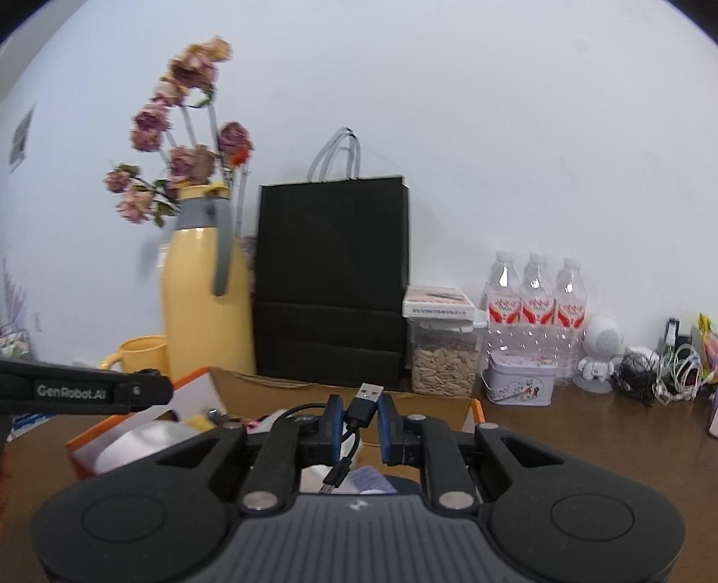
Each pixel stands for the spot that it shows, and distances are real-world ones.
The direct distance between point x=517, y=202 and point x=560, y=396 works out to three hundred forty-one millimetres.
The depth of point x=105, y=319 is seven hundred fifty-three millimetres.
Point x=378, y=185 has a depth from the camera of four hundred fifty-eight millimetres.
